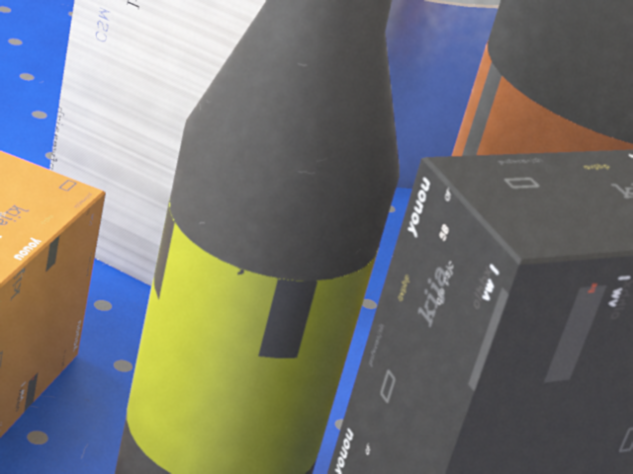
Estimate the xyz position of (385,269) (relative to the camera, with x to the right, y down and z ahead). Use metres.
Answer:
(0.029, 0.014, 0.623)

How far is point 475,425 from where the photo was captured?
32.0cm

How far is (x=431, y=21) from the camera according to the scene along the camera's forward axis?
2.094ft

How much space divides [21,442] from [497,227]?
0.758 ft

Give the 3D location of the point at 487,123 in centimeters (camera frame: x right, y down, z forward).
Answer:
(5.1, -3.4, 43.7)

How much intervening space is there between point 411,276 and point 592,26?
4.24 inches

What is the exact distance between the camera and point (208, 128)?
1.250 feet

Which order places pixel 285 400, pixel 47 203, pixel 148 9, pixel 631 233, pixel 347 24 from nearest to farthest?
pixel 631 233
pixel 347 24
pixel 285 400
pixel 47 203
pixel 148 9

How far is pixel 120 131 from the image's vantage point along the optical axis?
55.0 centimetres

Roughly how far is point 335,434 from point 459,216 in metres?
0.221

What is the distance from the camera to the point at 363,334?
22.75 inches

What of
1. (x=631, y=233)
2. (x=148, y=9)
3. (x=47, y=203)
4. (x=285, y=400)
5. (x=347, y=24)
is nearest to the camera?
(x=631, y=233)

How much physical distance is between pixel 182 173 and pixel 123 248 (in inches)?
7.31

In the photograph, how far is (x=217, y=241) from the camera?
1.261 feet

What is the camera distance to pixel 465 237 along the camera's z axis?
313mm

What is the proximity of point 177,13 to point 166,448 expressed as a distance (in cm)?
17.0

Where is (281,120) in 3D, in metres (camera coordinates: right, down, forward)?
(-0.009, -0.029, 0.369)

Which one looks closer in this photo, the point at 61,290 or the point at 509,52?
the point at 509,52

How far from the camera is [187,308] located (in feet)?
1.308

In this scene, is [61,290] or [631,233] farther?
[61,290]

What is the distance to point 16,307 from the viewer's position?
17.72 inches

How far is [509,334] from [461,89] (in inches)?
14.47
